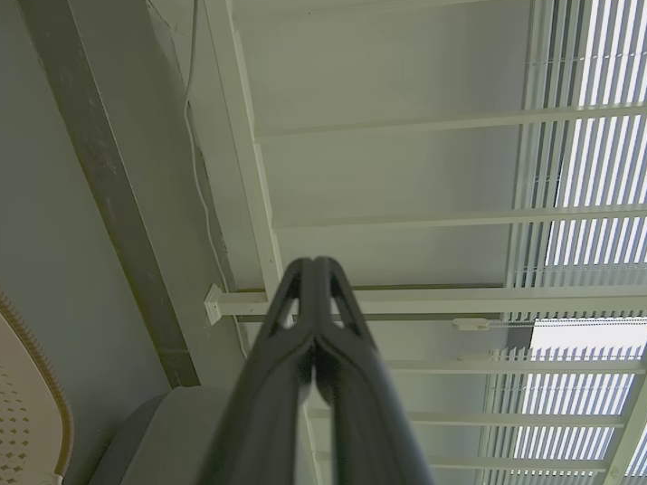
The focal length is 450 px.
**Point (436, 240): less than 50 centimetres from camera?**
Nope

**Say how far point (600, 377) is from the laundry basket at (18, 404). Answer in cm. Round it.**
Approx. 118 centimetres

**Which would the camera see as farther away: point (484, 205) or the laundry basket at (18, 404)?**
Point (484, 205)

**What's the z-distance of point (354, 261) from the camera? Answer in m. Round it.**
Approx. 1.16 metres

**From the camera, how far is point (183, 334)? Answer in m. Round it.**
Approx. 0.88 metres

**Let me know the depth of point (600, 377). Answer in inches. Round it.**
Approx. 42 inches

